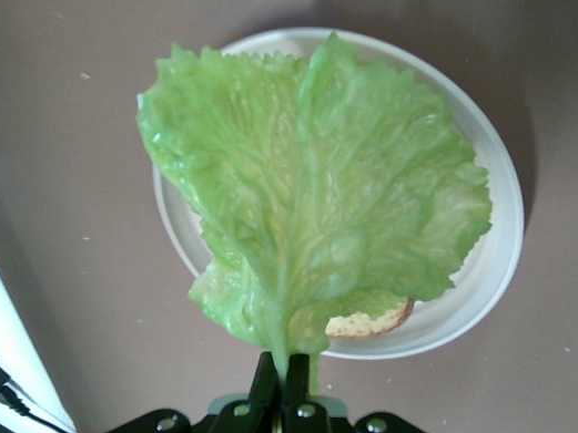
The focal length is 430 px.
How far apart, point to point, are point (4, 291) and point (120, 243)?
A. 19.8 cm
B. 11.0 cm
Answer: A
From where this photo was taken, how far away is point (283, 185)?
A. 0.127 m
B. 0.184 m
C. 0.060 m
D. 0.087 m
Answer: A
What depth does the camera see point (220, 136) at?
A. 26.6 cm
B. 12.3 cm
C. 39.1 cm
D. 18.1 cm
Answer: B
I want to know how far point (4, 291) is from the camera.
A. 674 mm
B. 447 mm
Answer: B
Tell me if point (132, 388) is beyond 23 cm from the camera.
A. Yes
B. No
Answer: A
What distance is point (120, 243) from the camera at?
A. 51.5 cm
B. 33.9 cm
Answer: B
